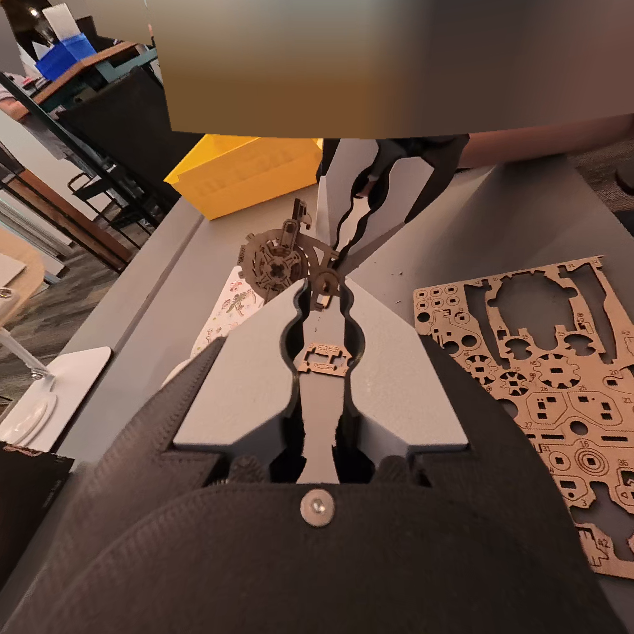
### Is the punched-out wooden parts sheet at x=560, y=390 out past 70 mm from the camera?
yes

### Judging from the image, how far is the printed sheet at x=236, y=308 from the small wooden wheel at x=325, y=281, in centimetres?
23.7 cm

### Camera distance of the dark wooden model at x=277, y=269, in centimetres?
15.4 cm

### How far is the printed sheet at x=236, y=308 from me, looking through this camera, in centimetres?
36.9 cm

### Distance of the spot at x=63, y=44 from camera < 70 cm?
no

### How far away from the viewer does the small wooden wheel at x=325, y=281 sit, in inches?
6.2 in

